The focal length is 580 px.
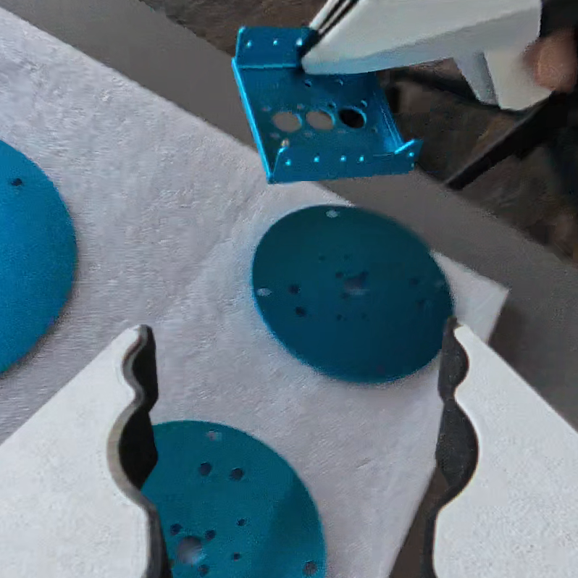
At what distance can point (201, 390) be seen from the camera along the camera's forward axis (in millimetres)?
190

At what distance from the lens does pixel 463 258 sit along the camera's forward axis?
0.824 ft

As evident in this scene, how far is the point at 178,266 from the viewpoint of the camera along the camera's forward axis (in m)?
0.22

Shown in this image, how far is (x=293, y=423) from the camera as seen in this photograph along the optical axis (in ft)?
0.62

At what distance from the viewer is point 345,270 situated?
227 mm

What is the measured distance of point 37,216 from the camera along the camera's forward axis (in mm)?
215

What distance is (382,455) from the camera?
0.618 ft

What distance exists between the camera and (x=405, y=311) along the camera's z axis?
0.22m
